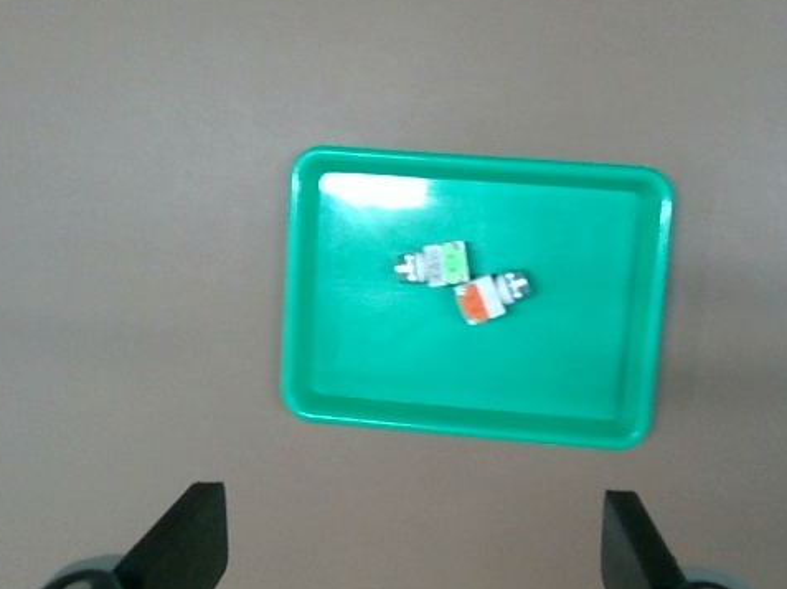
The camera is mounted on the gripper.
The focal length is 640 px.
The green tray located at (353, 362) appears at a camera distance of 0.607 m.
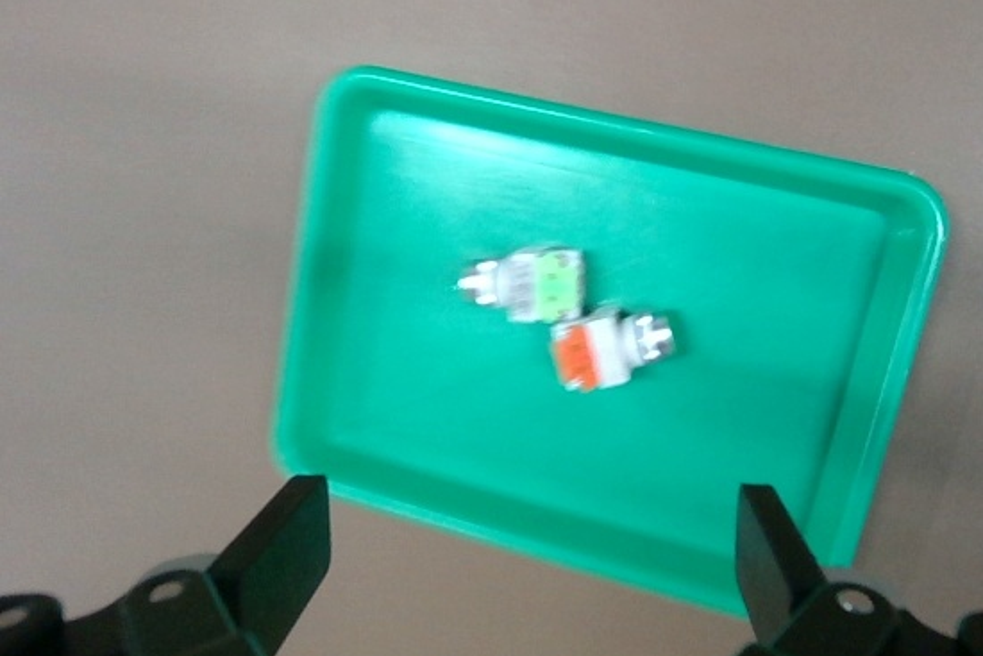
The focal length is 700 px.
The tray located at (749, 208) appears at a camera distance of 0.371 m.
